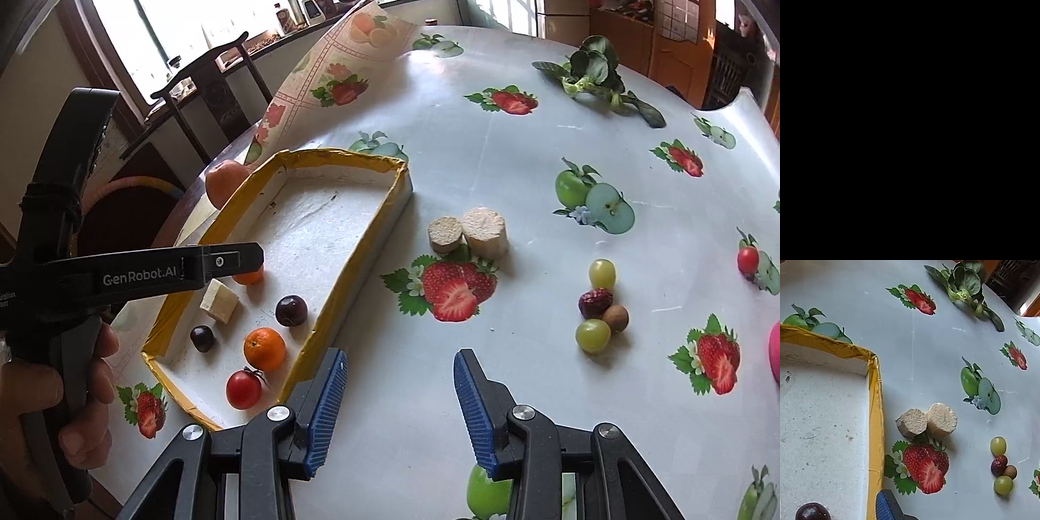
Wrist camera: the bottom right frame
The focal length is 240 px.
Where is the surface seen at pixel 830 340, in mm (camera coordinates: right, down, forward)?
(-80, -53, 241)

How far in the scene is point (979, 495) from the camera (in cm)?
26.9

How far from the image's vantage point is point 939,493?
244 millimetres

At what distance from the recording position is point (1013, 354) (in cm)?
49.0

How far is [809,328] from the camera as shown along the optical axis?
273mm

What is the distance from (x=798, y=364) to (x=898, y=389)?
0.396ft

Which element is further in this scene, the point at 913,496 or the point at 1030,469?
the point at 1030,469

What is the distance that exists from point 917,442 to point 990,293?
0.482 meters

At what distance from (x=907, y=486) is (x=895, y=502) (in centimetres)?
13.6

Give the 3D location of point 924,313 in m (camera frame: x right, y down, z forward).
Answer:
(0.029, -0.123, 0.379)

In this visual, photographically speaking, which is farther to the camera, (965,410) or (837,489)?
(965,410)

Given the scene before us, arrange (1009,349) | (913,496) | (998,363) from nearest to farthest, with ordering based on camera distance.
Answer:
(913,496) < (998,363) < (1009,349)

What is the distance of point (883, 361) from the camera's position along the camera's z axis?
0.301 m

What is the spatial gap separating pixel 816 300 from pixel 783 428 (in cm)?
18.4

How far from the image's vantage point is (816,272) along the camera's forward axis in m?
0.313

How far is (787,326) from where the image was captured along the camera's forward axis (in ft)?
0.724

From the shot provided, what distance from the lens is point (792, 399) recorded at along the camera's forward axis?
0.721ft

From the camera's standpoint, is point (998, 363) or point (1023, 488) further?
point (998, 363)

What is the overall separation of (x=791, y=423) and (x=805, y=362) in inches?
3.00

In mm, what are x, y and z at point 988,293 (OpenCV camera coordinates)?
(214, -244, 559)

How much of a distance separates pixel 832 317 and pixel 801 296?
2.12 inches

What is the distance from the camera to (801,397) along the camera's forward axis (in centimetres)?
22.5

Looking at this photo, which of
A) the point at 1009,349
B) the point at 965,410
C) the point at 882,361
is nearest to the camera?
the point at 882,361
